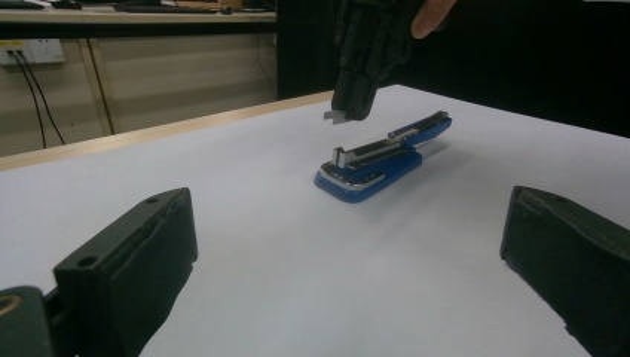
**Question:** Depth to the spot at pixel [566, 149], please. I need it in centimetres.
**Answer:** Approximately 45.4 cm.

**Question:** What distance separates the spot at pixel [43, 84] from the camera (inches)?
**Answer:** Approximately 46.0 in.

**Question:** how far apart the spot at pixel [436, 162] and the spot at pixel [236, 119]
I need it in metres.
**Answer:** Approximately 0.286 m.

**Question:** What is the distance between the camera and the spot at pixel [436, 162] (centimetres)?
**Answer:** Approximately 38.1 cm.

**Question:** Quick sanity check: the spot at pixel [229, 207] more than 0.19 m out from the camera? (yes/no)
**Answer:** Yes.

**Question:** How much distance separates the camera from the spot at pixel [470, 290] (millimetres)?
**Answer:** Approximately 210 mm.

